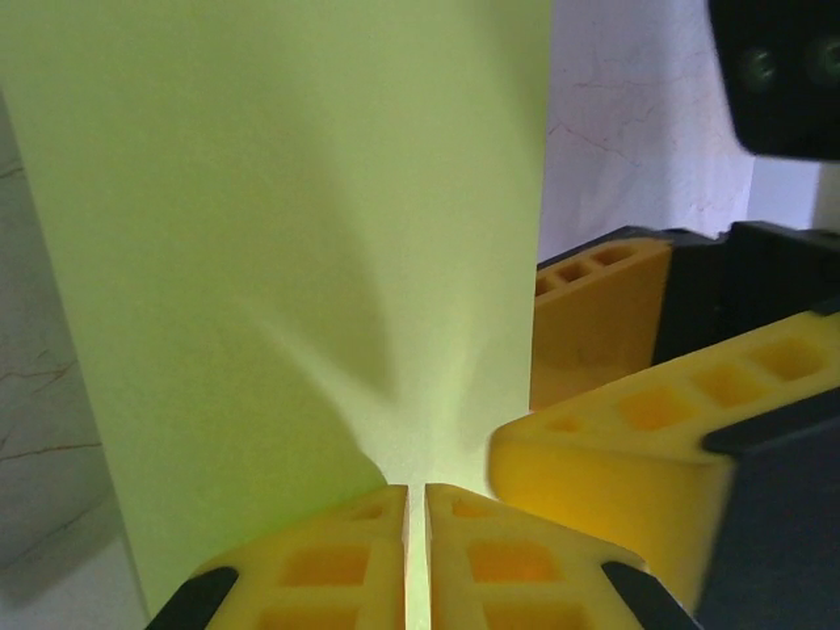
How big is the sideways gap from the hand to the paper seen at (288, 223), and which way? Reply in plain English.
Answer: From here, 2.3 cm to the left.
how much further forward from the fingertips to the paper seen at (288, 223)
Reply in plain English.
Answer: Something like 2.2 cm.
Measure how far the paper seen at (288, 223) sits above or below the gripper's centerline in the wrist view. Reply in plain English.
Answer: Should be 4.7 cm up.
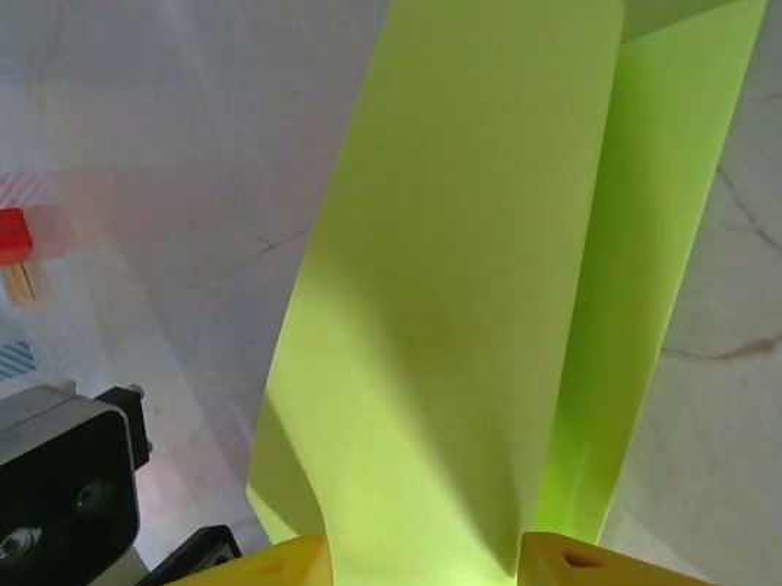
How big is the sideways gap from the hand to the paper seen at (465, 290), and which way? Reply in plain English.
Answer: From here, 0.6 cm to the right.
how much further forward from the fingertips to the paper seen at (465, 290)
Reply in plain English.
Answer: Something like 0.9 cm.
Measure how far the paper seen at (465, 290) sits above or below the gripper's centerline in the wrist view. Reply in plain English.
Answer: Should be 4.4 cm up.
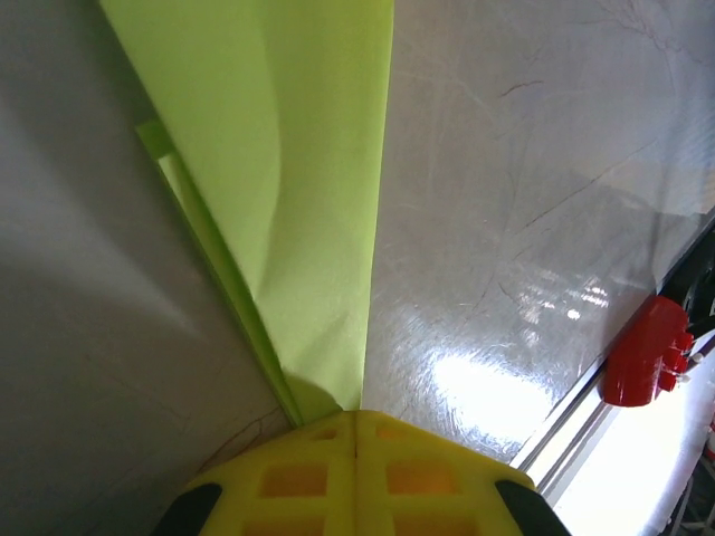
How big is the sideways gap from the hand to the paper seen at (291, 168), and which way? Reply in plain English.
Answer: From here, 1.0 cm to the left.
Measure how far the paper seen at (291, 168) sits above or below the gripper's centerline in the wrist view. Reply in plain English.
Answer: Should be 5.7 cm up.
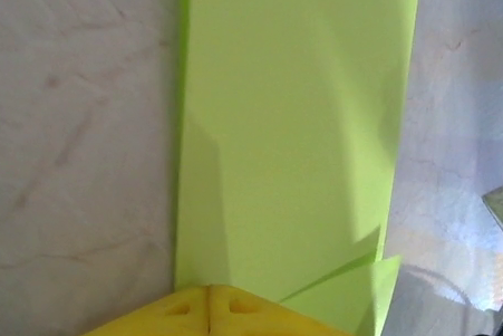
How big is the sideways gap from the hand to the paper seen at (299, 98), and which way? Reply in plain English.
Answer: From here, 2.2 cm to the right.
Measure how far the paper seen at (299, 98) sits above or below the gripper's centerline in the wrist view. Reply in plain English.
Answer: Should be 3.7 cm up.
